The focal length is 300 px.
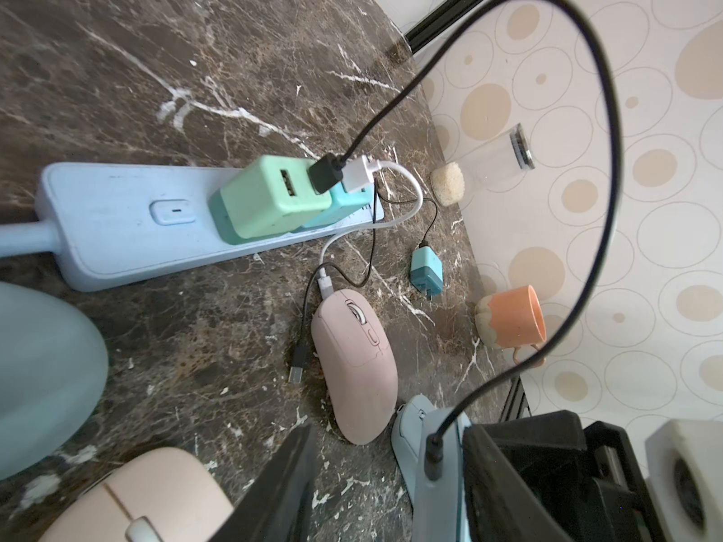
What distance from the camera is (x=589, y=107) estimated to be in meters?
0.522

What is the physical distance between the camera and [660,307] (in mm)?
491

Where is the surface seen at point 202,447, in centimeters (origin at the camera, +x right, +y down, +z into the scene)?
(-7.7, 8.1, 15.6)

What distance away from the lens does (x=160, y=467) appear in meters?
0.129

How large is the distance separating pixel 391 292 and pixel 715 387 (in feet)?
1.960

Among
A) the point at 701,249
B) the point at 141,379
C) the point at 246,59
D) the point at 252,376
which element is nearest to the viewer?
the point at 141,379

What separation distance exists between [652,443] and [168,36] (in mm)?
318

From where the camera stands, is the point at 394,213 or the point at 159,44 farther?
the point at 394,213

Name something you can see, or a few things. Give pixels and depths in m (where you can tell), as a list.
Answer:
- green charger (270, 202): 0.137 m
- strip (110, 225): 0.128 m
- cable (617, 178)

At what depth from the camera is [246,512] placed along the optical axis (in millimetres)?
65

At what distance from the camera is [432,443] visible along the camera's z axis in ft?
0.371

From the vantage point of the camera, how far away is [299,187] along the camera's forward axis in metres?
0.148

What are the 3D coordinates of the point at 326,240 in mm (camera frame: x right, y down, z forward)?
(-29, -25, 268)

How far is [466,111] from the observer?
0.651 metres

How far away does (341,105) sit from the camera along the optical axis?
1.146 ft

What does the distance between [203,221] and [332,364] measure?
0.115 metres

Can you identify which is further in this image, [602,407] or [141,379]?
[602,407]

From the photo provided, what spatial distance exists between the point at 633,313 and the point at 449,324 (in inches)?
15.10
